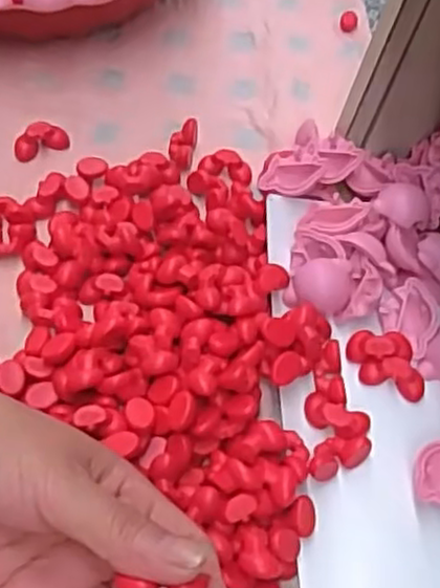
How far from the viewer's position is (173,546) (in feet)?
0.812

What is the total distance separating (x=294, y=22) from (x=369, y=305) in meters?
0.234

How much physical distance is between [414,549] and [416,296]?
11.9 centimetres

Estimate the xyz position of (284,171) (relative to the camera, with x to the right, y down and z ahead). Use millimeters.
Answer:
(36, -68, 408)

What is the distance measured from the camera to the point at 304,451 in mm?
350

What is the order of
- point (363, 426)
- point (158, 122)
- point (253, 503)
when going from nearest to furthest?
point (253, 503) < point (363, 426) < point (158, 122)

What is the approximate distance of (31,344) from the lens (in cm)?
36.2

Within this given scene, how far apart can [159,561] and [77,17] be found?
1.039ft

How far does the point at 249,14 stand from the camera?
50.3 centimetres

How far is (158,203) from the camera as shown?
391 mm

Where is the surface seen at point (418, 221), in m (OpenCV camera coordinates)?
(0.102, -0.037, 0.381)

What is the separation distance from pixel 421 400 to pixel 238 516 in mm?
113

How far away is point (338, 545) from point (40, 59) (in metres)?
0.337

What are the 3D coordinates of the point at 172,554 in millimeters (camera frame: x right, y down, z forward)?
(-16, 85, 245)

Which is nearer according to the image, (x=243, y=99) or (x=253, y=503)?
(x=253, y=503)

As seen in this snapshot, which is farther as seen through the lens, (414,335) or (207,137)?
(207,137)

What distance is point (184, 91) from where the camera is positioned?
468 mm

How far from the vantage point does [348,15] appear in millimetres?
511

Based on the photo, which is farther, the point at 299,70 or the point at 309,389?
the point at 299,70

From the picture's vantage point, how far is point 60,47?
47.5 cm

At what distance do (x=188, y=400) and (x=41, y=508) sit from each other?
9.7 cm

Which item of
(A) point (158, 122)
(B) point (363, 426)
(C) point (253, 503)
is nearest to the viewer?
(C) point (253, 503)

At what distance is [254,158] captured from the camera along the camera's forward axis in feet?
1.440
